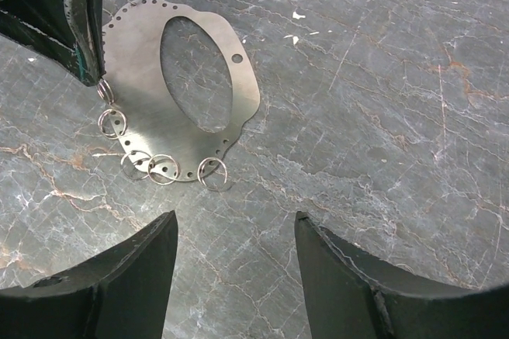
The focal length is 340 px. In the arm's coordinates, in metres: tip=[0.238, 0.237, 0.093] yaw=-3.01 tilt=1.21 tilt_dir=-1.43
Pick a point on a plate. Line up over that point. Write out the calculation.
Plate: pixel (137, 63)
Where the gripper would land: (239, 245)
Offset right in the image: about -0.084 m
Offset up in the image: about 0.146 m
Image right, in the arm's axes = (cos(yaw), sin(yaw)) = (cos(-3.01), sin(-3.01)) = (-0.991, -0.131)
Image up, in the arm's axes = (-sin(yaw), cos(yaw)) = (0.131, -0.991)
Move = offset right * image right + offset up * image up = -0.084 * (-0.991, -0.131) + 0.146 * (0.131, -0.991) = (0.102, -0.134) m
Target = tip + move = (0.238, 0.237) + (0.102, -0.134) = (0.340, 0.103) m
Distance to move = sqrt(0.102^2 + (-0.134)^2) = 0.168 m
Already lined up (within 0.02 m)? 0.168 >= 0.02, so no
